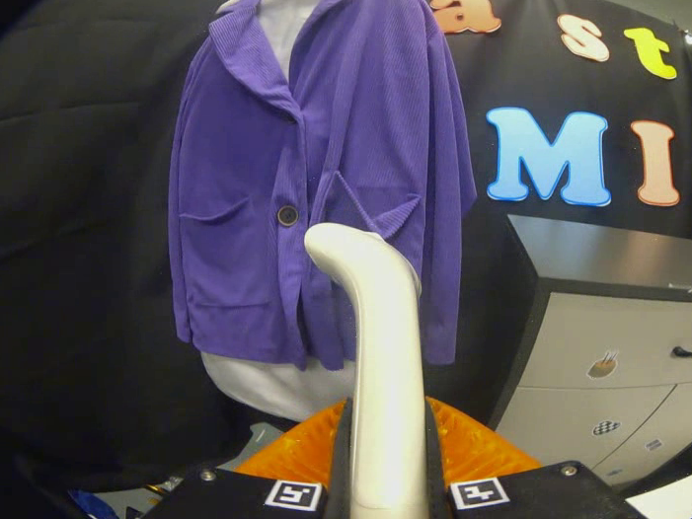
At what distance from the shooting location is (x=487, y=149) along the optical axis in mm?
765

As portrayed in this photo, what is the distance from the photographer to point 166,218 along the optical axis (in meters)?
0.886

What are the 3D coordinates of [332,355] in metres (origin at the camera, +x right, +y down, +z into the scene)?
(-0.016, 0.115, 0.326)

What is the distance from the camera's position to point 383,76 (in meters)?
0.286

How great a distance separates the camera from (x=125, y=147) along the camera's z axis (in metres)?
0.719

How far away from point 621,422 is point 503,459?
1.376 feet

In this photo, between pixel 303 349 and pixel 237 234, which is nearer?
pixel 303 349

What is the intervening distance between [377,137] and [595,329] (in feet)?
1.033

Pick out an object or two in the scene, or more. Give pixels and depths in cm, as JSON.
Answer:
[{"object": "white garment", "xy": [267, 384], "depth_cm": 37.9}, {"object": "cabinet", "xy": [632, 339], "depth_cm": 22.9}, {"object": "purple jacket", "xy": [325, 183], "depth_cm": 30.6}]

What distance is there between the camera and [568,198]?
69.7cm

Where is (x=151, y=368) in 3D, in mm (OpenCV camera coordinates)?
(-642, 394, 855)

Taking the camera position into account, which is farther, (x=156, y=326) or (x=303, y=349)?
(x=156, y=326)

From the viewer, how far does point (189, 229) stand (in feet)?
1.306

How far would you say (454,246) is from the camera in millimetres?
323

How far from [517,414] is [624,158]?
0.824 m

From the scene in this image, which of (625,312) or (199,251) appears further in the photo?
(199,251)

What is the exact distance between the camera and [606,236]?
0.380m

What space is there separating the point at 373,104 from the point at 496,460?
34.0 cm
